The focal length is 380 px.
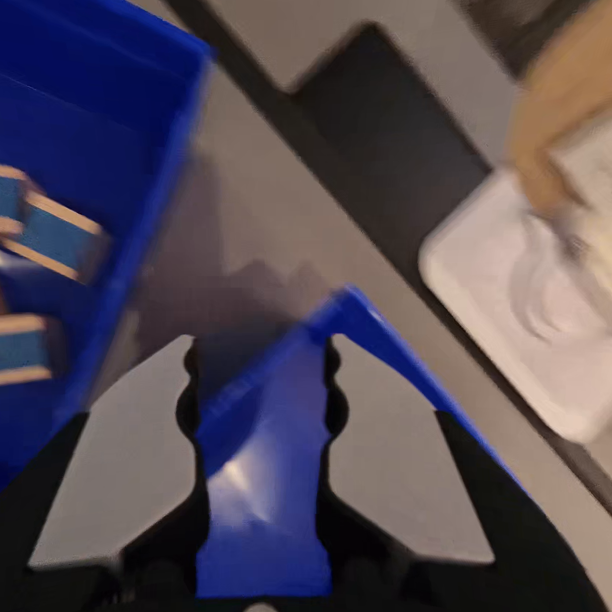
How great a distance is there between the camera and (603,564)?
0.355 meters

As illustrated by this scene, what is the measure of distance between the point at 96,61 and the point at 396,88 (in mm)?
221

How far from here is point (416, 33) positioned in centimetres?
35.1

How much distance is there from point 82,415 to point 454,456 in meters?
0.085

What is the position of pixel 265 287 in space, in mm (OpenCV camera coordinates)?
(-34, -11, 299)

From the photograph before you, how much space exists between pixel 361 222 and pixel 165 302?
0.543 ft

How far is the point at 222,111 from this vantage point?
0.304 meters

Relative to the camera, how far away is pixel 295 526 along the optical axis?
0.931 ft

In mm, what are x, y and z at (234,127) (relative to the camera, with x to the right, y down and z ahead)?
(-58, -129, 305)

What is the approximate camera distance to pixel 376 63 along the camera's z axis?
33.9 cm

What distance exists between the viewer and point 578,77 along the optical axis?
7.08 inches

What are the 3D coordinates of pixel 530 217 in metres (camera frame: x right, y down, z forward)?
(0.182, -0.067, 0.358)

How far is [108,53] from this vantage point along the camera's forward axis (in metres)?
0.220

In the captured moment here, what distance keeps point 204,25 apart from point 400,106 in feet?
0.523

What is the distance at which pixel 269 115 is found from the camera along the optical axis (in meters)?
0.313

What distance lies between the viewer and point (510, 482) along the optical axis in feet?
0.248
